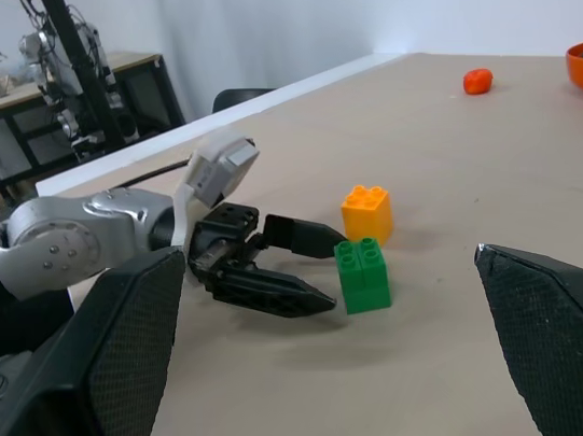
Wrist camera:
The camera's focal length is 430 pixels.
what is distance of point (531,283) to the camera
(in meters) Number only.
0.079
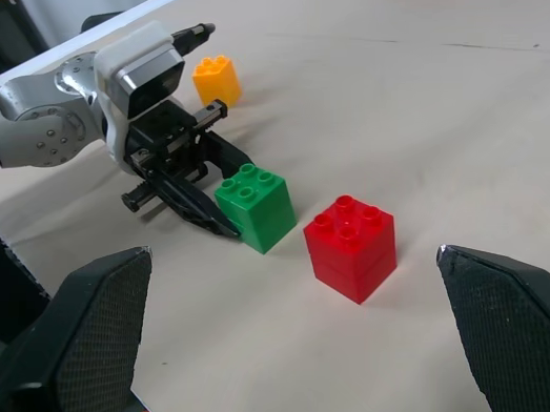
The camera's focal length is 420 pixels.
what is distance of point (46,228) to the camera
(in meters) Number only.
0.323
